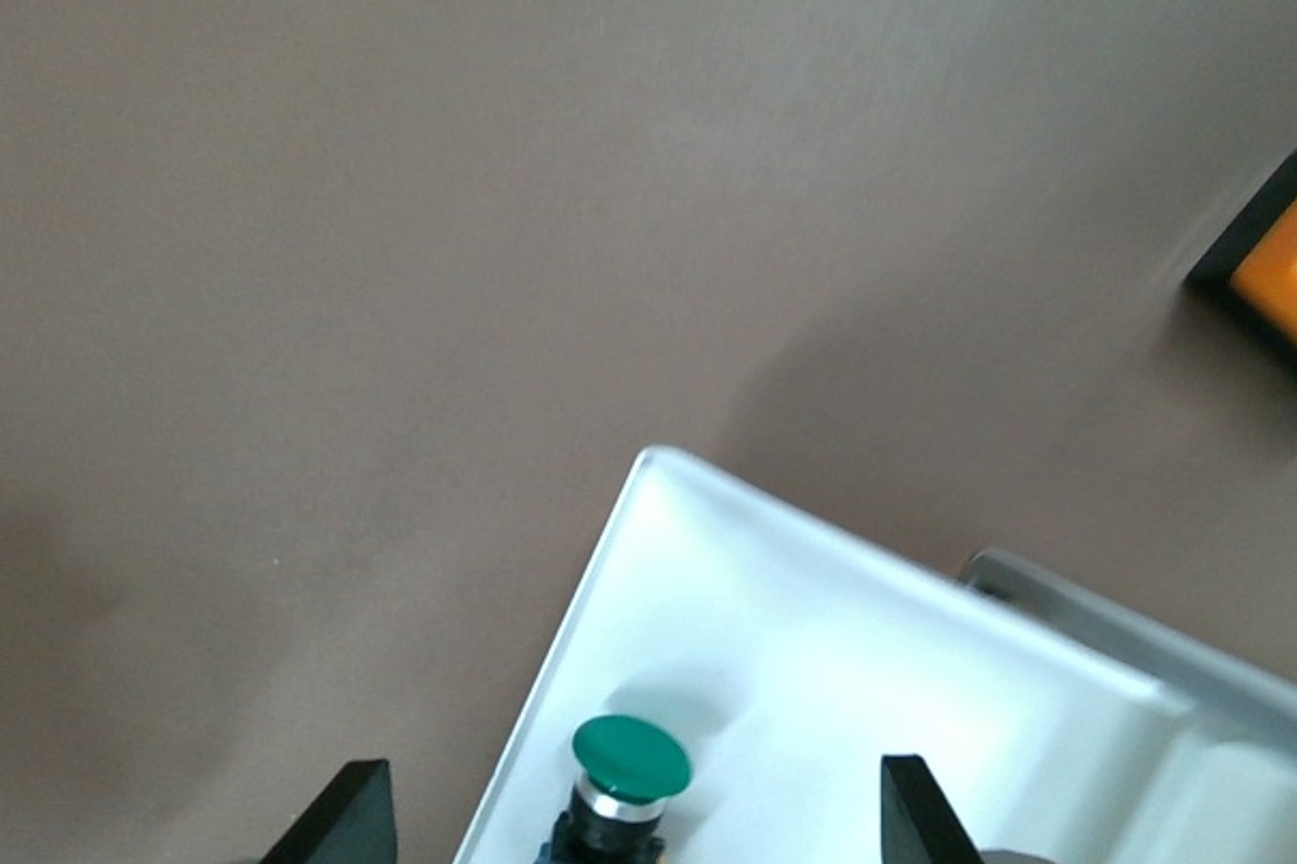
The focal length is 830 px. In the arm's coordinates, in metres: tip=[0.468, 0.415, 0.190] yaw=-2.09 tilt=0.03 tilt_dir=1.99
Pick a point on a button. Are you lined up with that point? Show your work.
Button: pixel (612, 813)
Spot straight below the gripper: (660, 605)
Error right in the image ≈ -0.015 m
Error up in the image ≈ -0.053 m
Image right, in the arm's axes = (cos(yaw), sin(yaw)) = (cos(-2.09), sin(-2.09)) = (-0.496, -0.868)
Image up, in the arm's axes = (-sin(yaw), cos(yaw)) = (0.868, -0.496)
Move = error right * image right + error up * image up = -0.015 * (-0.496, -0.868) + (-0.053) * (0.868, -0.496) = (-0.039, 0.039) m
New position = tip + move = (0.468, 0.415) + (-0.039, 0.039) = (0.429, 0.454) m
Distance to move = sqrt((-0.039)^2 + 0.039^2) = 0.055 m
Lined up (within 0.02 m)? 0.055 >= 0.02, so no
